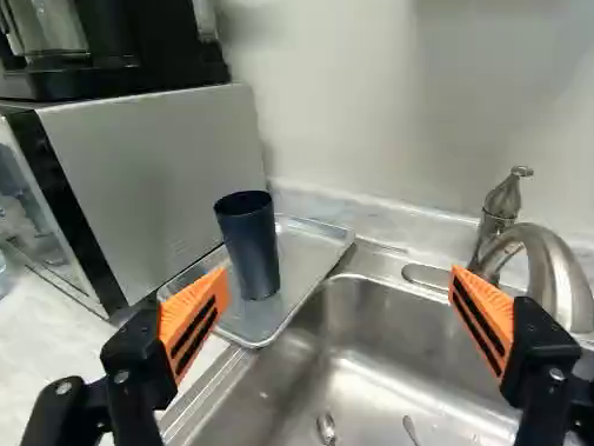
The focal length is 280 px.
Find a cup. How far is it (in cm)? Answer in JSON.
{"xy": [251, 246], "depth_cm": 41.7}
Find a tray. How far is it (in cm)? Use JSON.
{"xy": [305, 260], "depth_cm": 56.2}
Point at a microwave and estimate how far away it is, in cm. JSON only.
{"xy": [151, 181], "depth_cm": 41.3}
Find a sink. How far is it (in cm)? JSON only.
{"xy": [355, 358], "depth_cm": 56.4}
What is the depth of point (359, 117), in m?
0.556
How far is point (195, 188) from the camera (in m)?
0.487
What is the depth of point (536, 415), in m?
0.090
